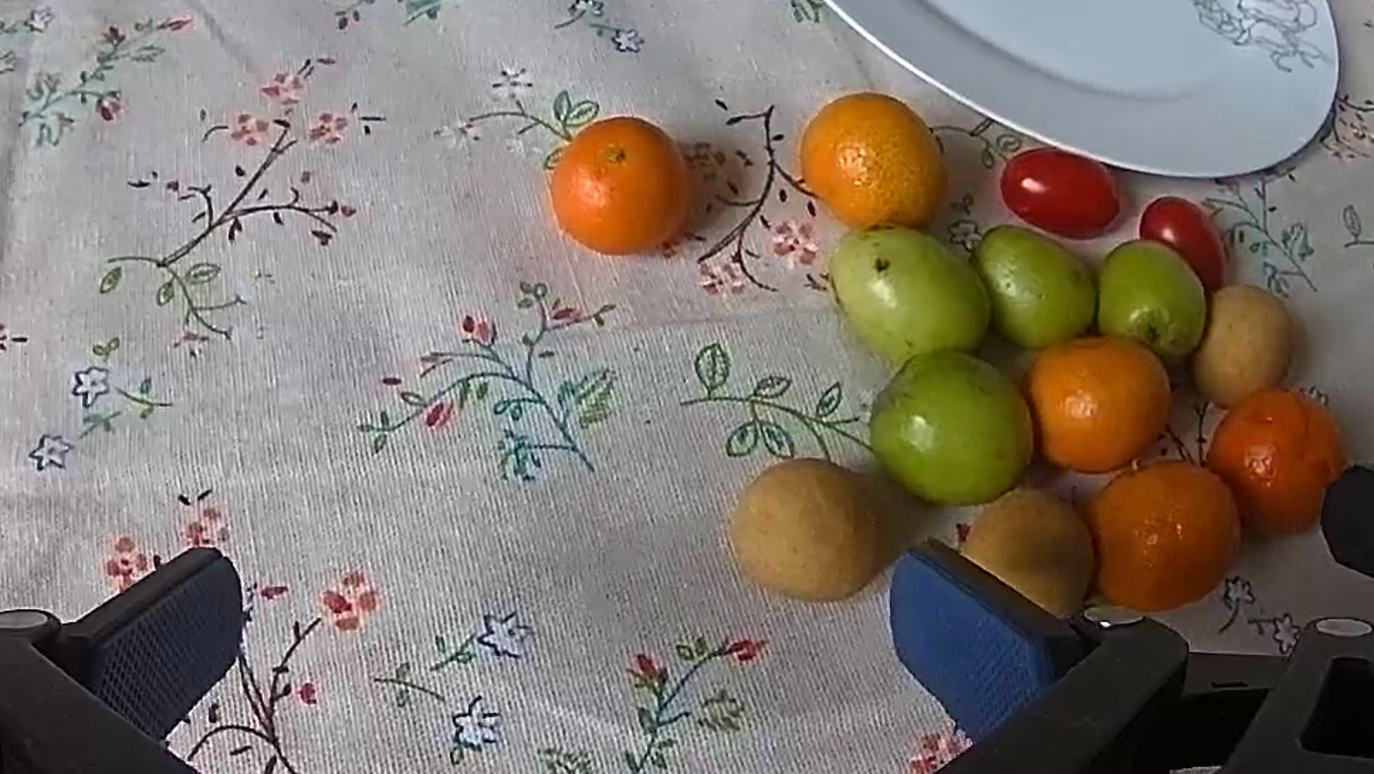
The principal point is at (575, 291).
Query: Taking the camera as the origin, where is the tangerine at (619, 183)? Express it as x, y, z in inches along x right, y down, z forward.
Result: (0.4, -1.0, 8.6)
